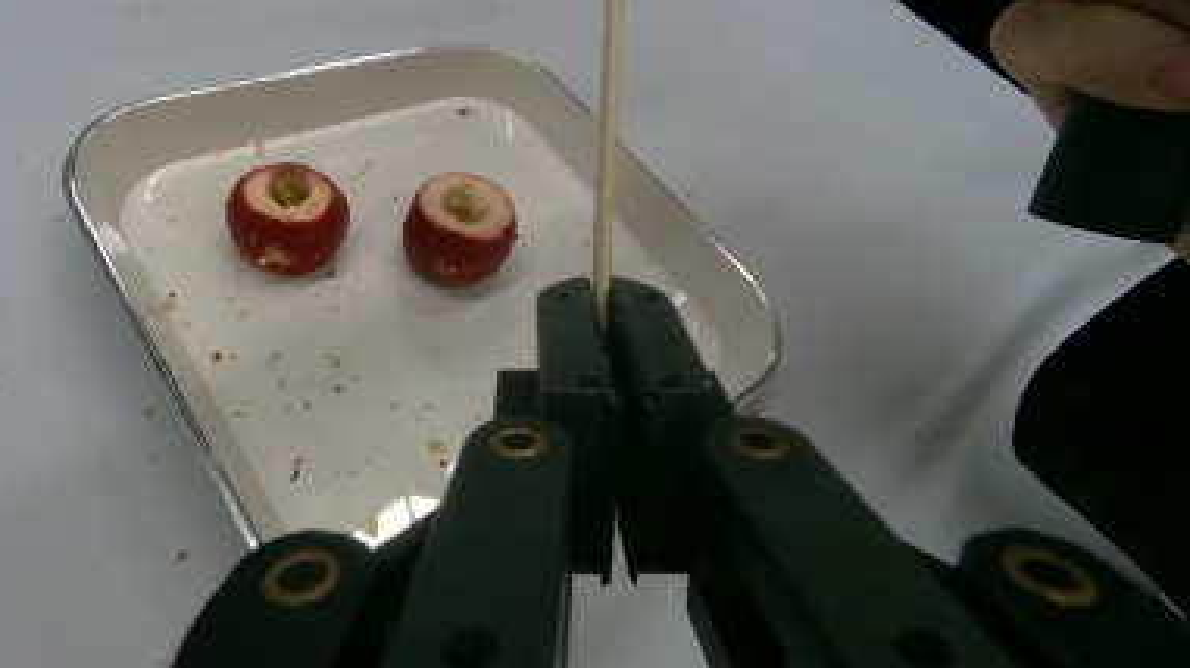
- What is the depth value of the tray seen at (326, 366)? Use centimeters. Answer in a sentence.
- The z-distance from the camera to the tray seen at (326, 366) is 16.2 cm.
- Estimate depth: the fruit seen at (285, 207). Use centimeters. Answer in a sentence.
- From the lens, the fruit seen at (285, 207) is about 17.2 cm away.
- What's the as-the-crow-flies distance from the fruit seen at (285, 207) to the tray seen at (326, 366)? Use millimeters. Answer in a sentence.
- The tray seen at (326, 366) lies at a distance from the fruit seen at (285, 207) of about 43 mm.
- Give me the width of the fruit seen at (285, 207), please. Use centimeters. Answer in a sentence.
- The estimated width of the fruit seen at (285, 207) is 2.9 cm.
